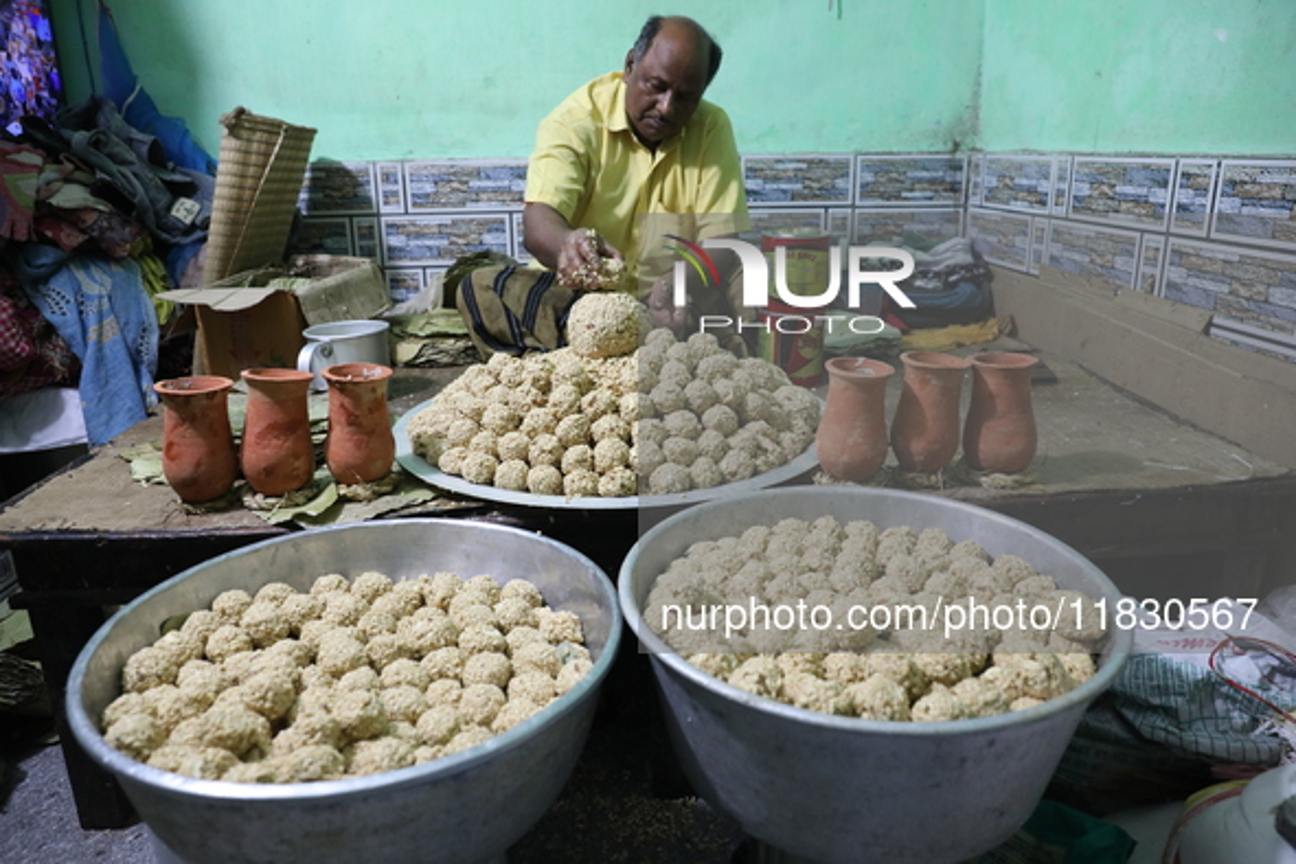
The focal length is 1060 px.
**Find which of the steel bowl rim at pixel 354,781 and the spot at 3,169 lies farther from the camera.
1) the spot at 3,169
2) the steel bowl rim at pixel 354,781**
1) the spot at 3,169

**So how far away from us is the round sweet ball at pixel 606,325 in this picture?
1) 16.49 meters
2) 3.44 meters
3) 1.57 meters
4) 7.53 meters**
3) 1.57 meters

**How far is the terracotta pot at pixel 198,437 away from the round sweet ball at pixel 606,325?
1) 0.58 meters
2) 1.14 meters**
1) 0.58 meters

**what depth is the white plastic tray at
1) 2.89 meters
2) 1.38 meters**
2) 1.38 meters

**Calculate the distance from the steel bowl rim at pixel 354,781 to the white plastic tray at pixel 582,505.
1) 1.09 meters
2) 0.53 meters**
2) 0.53 meters

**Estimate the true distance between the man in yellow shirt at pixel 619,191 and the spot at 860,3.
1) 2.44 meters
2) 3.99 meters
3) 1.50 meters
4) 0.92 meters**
4) 0.92 meters

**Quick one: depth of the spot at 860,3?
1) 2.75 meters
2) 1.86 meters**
1) 2.75 meters

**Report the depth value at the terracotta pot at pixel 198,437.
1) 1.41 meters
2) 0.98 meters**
1) 1.41 meters

